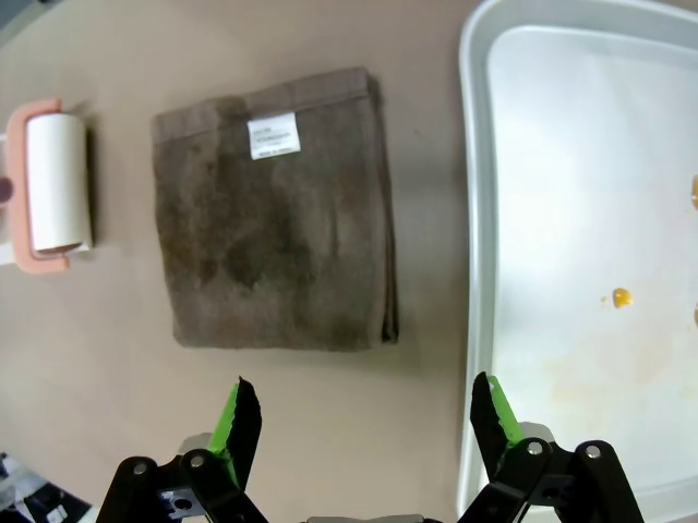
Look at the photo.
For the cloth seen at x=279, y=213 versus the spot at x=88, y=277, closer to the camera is the cloth seen at x=279, y=213.
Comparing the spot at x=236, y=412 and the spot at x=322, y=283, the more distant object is the spot at x=322, y=283.
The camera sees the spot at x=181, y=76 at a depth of 25 centimeters.
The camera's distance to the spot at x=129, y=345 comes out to 30 centimeters.
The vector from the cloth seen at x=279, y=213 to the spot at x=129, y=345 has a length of 18 centimeters.
